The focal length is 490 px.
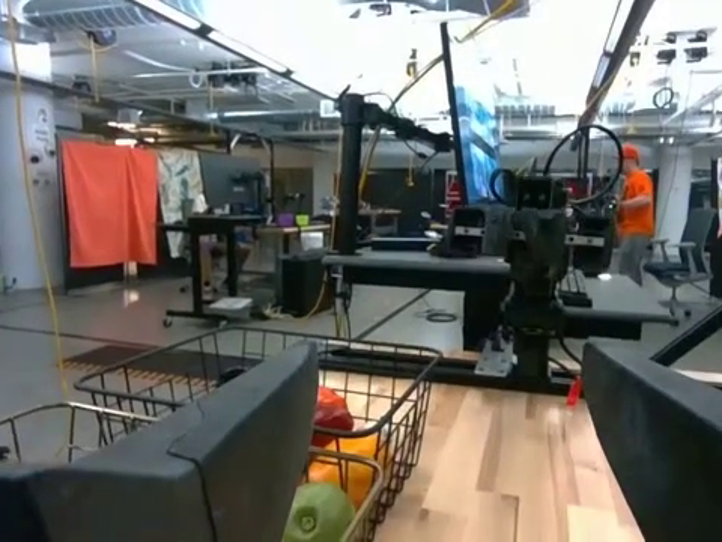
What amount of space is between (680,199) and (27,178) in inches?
266.96

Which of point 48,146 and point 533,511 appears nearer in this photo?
point 533,511

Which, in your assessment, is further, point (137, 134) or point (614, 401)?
point (137, 134)

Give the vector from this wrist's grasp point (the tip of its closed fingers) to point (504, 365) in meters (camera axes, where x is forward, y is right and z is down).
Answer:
(0.647, 0.208, 0.129)

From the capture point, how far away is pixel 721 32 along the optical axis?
4253mm

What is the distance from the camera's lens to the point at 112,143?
5530 millimetres

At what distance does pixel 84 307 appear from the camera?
4.941 m

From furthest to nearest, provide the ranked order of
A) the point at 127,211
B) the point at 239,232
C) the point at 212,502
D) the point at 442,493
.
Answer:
the point at 127,211, the point at 239,232, the point at 442,493, the point at 212,502

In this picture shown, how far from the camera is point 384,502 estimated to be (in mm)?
452

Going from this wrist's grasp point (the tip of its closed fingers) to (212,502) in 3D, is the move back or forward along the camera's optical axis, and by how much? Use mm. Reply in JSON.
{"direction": "back", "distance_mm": 45}

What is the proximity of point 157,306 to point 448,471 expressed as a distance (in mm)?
4926

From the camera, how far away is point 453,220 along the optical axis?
1.965 ft

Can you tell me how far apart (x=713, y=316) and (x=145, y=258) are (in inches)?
230.73

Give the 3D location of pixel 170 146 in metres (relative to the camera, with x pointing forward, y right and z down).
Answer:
(5.860, -2.178, -1.433)

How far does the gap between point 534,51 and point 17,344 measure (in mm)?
4973

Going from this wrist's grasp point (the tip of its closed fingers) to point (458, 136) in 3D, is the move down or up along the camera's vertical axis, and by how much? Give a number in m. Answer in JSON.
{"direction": "up", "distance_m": 0.313}

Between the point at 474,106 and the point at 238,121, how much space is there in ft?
16.589

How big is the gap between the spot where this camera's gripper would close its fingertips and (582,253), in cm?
47.6

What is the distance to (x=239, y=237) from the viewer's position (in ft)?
15.898

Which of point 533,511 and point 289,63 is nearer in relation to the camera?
point 533,511

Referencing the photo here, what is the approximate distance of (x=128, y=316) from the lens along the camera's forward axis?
4.592m

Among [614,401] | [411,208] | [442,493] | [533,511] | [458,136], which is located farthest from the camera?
[411,208]

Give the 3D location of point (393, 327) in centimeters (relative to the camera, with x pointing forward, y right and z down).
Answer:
(398.0, 27.3, 46.1)

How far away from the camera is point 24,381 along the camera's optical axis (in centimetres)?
308.3

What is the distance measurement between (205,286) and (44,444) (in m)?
2.391

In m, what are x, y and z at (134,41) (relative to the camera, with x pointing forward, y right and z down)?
(5.360, -2.362, -2.412)

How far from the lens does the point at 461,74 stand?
3.488 feet
